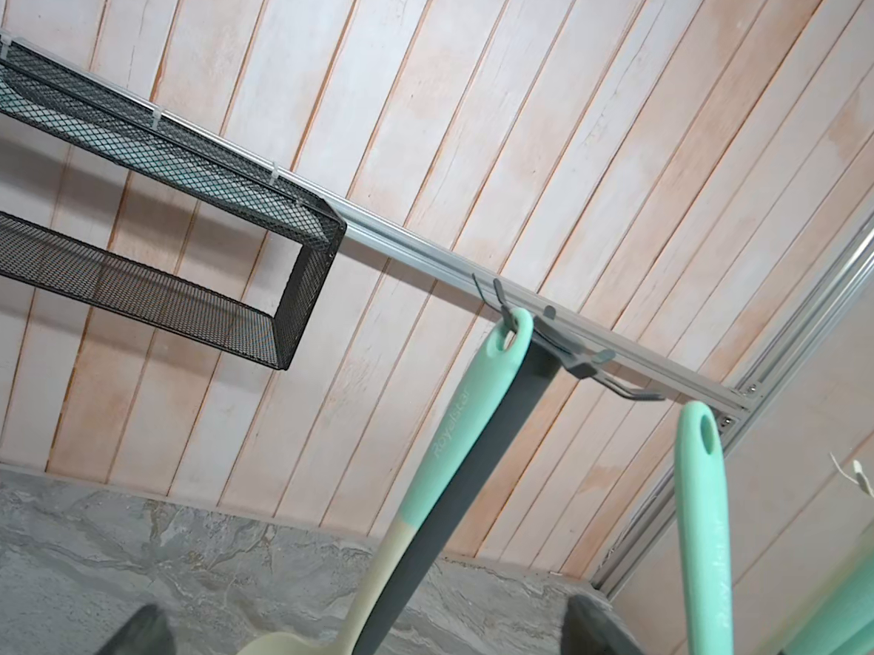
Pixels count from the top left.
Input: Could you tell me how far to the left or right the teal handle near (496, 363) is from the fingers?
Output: right by 5.3 cm
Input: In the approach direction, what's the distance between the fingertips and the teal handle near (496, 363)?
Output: roughly 11.6 cm
